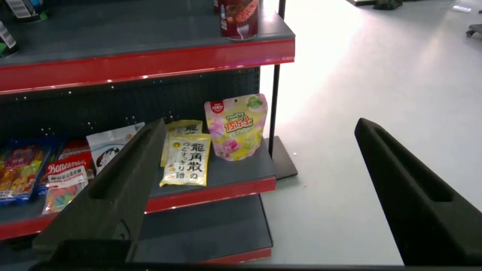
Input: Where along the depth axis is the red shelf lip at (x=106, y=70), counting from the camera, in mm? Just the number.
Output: 402
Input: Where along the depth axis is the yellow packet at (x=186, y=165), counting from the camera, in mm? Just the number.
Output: 752
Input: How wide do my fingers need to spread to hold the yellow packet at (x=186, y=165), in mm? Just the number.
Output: 119
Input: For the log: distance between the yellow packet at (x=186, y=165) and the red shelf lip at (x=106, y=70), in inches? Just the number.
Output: 16.0
